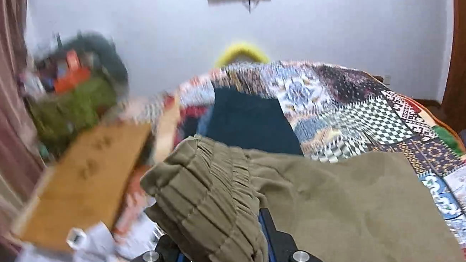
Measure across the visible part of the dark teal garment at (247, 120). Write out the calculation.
Physical size ≈ 19.3 cm
Edges: (212, 113), (292, 130)
Size in the image = √((292 − 212)² + (130 − 113)²) = 82 px
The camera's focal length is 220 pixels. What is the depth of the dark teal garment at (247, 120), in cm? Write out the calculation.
Depth = focal length × physical size ÷ size in the image = 220 × 19.3 ÷ 82 = 51.8 cm
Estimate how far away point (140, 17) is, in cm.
118.8
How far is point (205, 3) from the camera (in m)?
1.153
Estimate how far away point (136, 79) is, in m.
1.478
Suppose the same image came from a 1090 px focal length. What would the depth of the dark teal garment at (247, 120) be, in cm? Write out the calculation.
Depth = focal length × physical size ÷ size in the image = 1090 × 19.3 ÷ 82 = 256.5 cm
